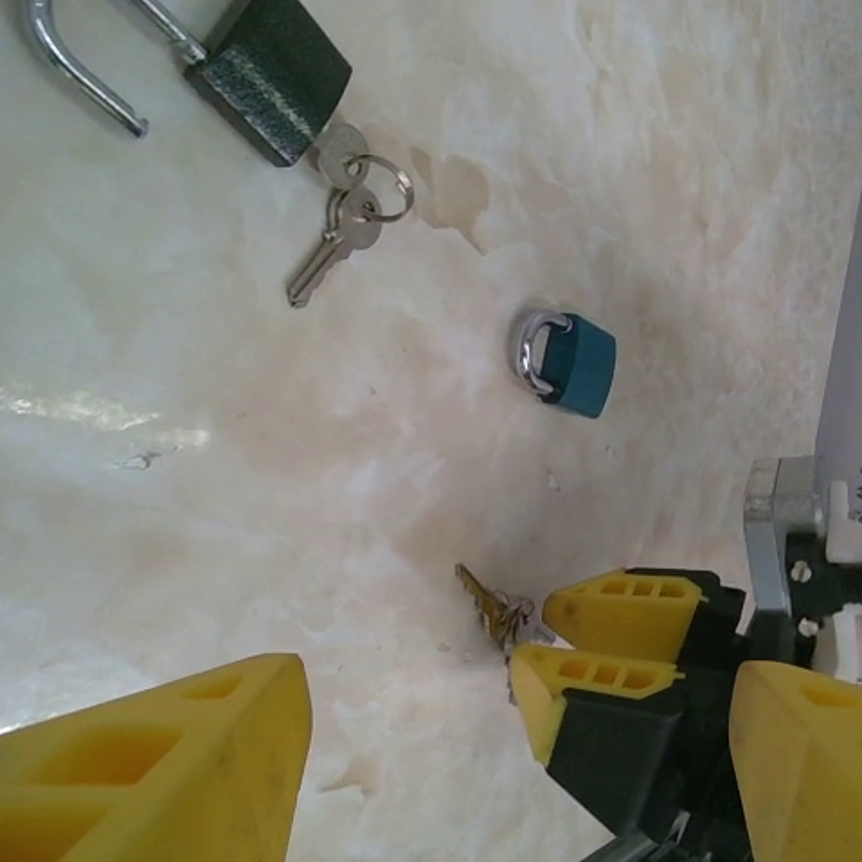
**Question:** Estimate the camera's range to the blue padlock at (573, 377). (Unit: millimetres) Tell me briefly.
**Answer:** Measured from the camera, the blue padlock at (573, 377) is 280 millimetres away.

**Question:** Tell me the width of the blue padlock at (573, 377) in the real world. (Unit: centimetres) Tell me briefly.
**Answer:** To grasp the blue padlock at (573, 377), the gripper must open about 3.6 centimetres.

